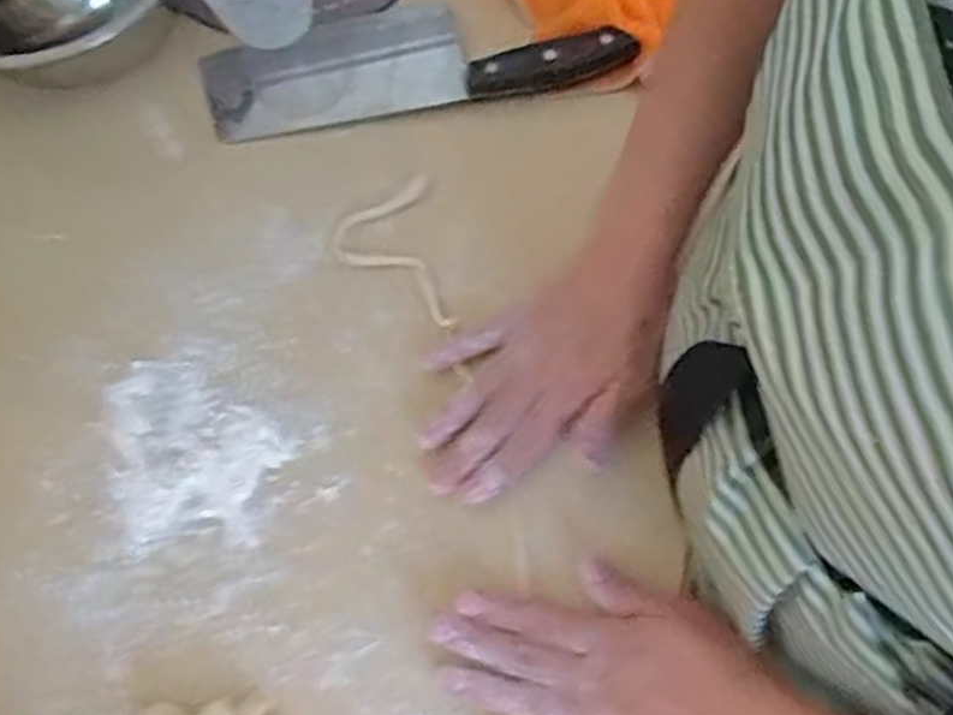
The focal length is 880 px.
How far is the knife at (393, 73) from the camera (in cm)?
56.8
